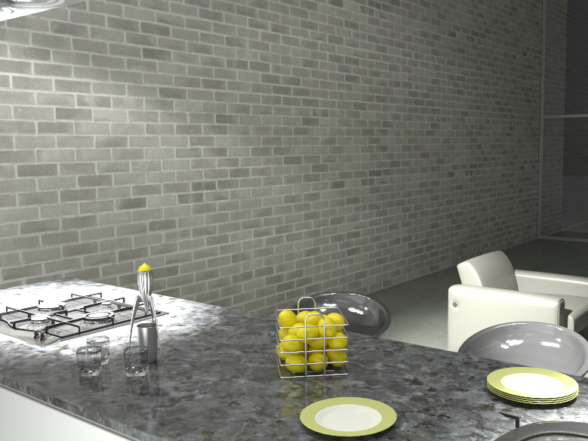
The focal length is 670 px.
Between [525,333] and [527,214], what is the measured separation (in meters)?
8.66

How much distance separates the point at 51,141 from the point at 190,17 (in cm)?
149

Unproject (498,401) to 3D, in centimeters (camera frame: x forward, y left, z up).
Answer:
(159, -49, -44)

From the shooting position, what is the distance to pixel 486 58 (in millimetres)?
9067

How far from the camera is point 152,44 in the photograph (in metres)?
4.80

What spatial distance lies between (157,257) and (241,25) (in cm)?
200

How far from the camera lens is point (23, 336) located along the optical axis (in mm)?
2226

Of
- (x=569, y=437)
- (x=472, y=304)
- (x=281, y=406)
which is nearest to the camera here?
(x=569, y=437)

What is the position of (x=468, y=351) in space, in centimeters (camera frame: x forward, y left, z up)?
(241, -63, -48)

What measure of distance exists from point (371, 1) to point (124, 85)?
3248mm

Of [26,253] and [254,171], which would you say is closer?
[26,253]

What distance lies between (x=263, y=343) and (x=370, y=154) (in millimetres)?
5108

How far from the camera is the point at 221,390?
5.64 feet

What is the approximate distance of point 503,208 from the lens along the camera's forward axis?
32.3 ft

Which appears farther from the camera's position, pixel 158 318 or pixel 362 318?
pixel 362 318

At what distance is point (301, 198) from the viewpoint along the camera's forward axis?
6176 mm

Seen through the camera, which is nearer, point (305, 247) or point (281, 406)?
point (281, 406)

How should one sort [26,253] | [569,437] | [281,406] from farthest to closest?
[26,253] → [281,406] → [569,437]

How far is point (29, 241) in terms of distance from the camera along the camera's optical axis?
4.19 m

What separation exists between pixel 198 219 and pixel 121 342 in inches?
122

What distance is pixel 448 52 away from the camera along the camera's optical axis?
26.9ft

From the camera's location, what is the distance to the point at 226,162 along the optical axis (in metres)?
5.42

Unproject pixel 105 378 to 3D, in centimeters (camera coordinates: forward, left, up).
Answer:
(183, 51, -43)
